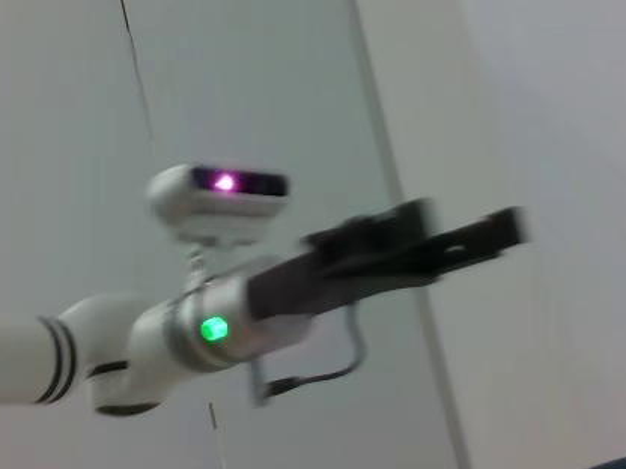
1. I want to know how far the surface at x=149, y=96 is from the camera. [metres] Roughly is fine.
1.56 metres
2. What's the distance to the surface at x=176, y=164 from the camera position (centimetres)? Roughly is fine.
155 centimetres
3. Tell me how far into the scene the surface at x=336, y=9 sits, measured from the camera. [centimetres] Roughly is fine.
163 centimetres
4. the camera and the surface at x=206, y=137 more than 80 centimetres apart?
yes
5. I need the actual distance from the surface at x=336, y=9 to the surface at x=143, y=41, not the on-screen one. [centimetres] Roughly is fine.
35 centimetres
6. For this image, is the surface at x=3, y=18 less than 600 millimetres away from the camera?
no
